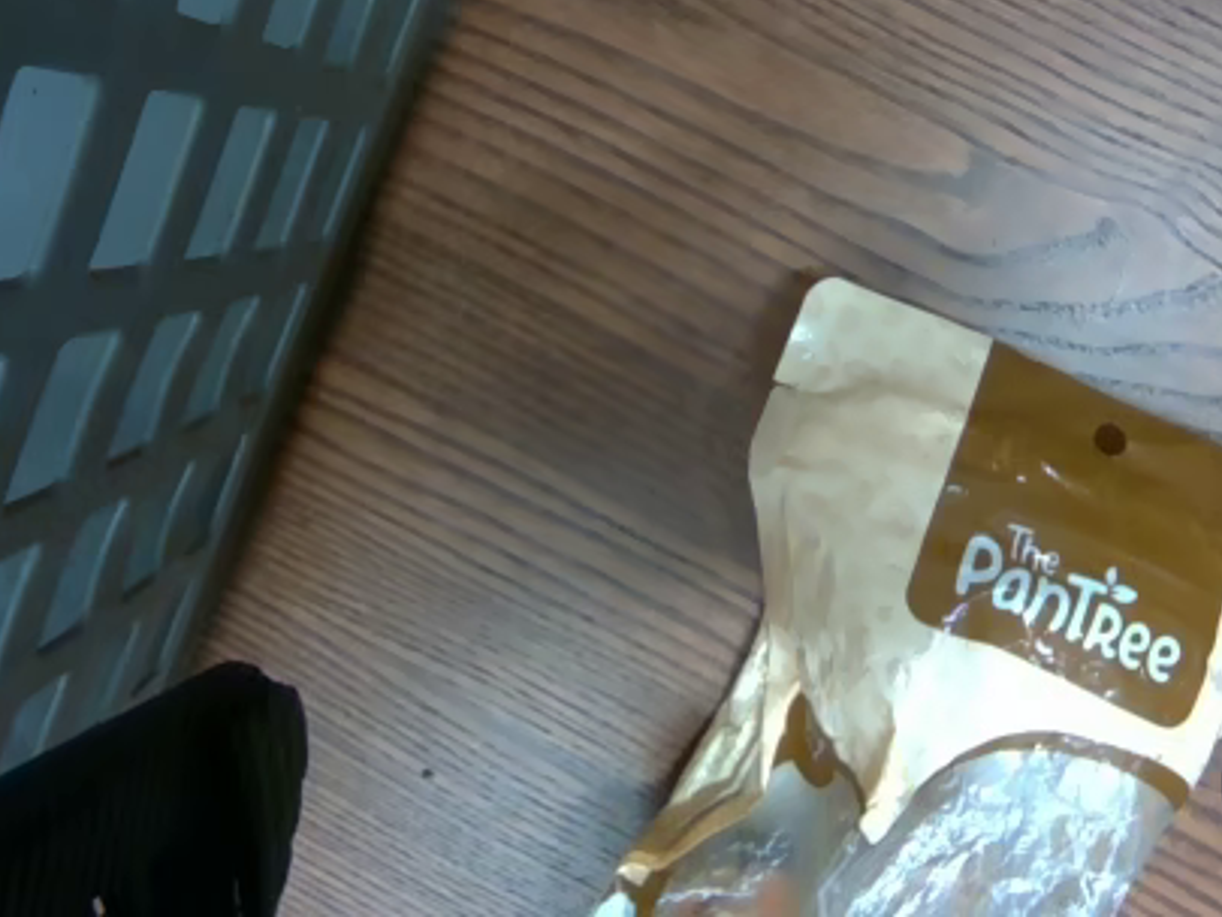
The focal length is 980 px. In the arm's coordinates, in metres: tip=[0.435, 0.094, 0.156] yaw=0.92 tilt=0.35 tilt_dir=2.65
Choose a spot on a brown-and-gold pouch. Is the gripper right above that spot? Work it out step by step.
Brown-and-gold pouch: at (1054, 598)
Going straight down, the gripper lands at: (781, 462)
Error right in the picture ≈ 0.059 m
Error up in the picture ≈ -0.025 m
Picture right, in the arm's axes = (cos(yaw), sin(yaw)) = (cos(0.92), sin(0.92)) = (0.606, 0.796)
Picture up, in the arm's axes = (-sin(yaw), cos(yaw)) = (-0.796, 0.606)
Move = error right × picture right + error up × picture up = 0.059 × (0.606, 0.796) + (-0.025) × (-0.796, 0.606) = (0.056, 0.032) m
Goal = tip + move = (0.435, 0.094) + (0.056, 0.032) = (0.491, 0.126) m
Length of the move = √(0.056² + 0.032²) = 0.064 m
Lined up (within 0.02 m)? 0.064 ≥ 0.02, so no
